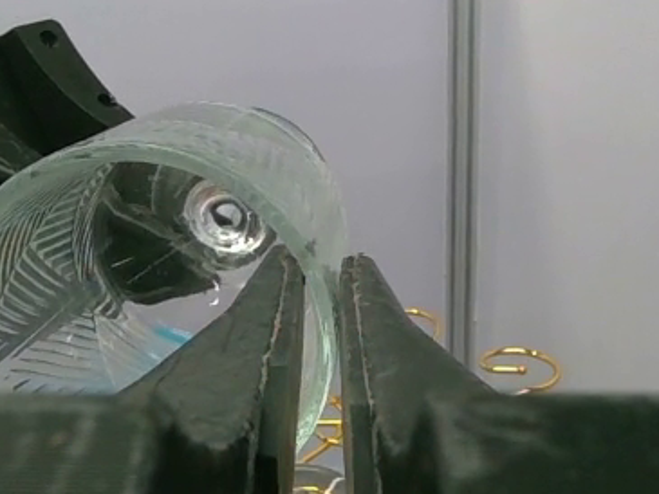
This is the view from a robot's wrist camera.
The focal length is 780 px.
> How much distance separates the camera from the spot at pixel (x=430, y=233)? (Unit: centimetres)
104.6 cm
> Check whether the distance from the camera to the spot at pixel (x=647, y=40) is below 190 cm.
yes
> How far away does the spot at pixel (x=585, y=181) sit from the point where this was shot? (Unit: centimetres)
86.8 cm
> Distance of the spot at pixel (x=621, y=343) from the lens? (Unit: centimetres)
86.6 cm
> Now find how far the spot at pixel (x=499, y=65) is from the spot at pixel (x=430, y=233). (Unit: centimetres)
23.8 cm
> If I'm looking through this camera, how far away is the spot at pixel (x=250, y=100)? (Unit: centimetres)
88.2 cm
